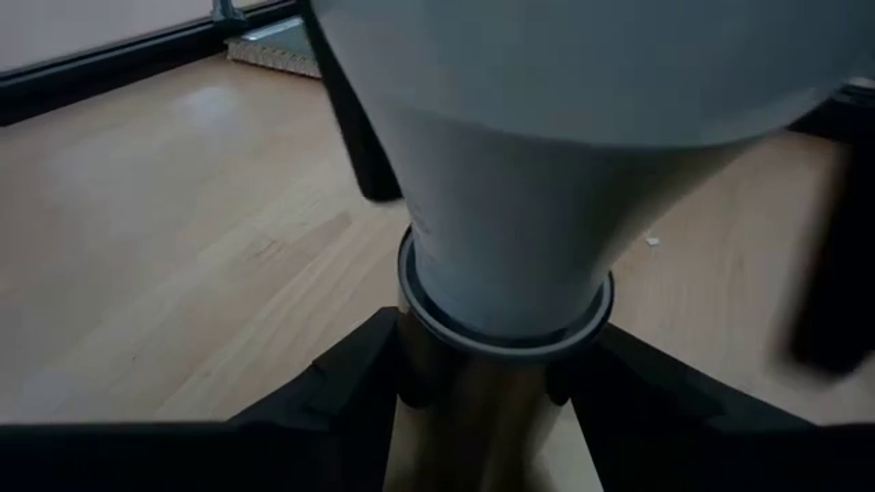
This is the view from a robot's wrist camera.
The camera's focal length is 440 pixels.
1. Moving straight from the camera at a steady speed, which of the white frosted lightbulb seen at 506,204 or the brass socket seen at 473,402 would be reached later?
the brass socket
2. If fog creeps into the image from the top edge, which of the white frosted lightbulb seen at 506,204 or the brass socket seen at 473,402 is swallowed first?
the white frosted lightbulb
